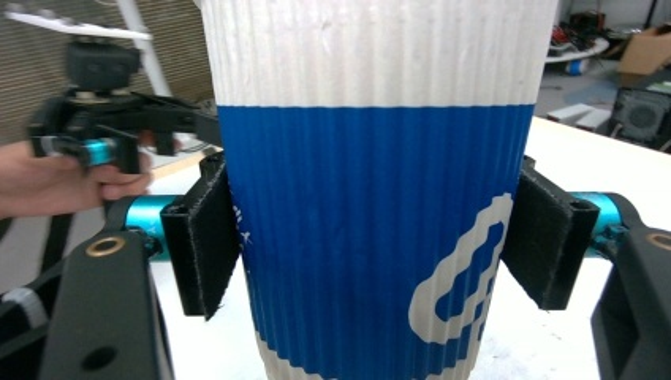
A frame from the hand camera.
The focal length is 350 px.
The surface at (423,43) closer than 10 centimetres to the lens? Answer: Yes.
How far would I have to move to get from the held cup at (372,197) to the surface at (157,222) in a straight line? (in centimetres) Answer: 5.3 centimetres or so.
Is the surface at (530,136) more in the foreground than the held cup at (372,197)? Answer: No.
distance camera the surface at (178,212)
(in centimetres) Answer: I'd estimate 7.3 centimetres.
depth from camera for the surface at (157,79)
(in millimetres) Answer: 1972 millimetres.
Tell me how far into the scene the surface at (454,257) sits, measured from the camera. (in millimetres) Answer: The camera is 69 millimetres from the surface at (454,257).
